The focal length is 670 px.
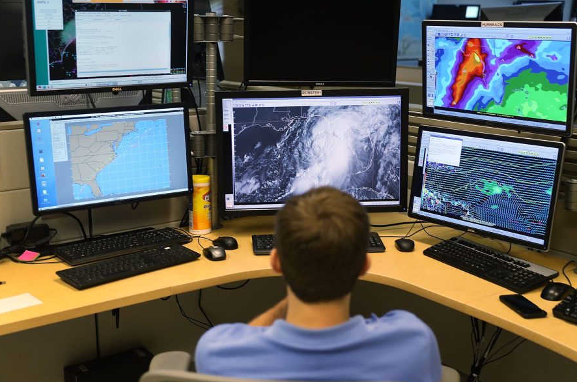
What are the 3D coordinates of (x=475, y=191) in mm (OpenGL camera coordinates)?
(579, -3, -2074)

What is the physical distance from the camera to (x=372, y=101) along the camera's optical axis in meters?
2.23

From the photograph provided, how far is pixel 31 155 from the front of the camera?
1939mm

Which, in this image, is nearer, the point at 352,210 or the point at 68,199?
the point at 352,210

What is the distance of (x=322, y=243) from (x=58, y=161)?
1.21 m

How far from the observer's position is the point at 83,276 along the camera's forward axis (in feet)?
6.02

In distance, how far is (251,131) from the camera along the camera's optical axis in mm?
2202

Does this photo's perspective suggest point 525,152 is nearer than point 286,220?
No

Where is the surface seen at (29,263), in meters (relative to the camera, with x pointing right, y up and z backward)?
(-0.77, -0.22, -1.99)

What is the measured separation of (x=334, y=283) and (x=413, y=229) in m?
1.34

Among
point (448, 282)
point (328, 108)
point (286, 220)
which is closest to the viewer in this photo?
point (286, 220)

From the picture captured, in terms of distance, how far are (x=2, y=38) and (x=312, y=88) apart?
1027 mm

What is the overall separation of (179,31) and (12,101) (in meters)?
0.59

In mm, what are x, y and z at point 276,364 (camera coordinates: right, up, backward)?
(-18, -265, -1023)

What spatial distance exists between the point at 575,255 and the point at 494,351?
1.81 ft

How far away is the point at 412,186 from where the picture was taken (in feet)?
7.31

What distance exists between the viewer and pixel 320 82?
231cm

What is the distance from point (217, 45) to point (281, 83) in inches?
10.3

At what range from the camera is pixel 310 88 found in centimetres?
249

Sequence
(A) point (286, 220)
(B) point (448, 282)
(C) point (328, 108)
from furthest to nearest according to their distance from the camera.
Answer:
(C) point (328, 108) > (B) point (448, 282) > (A) point (286, 220)

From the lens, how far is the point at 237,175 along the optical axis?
2.22m

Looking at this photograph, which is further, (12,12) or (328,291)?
(12,12)

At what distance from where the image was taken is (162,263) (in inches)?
77.5
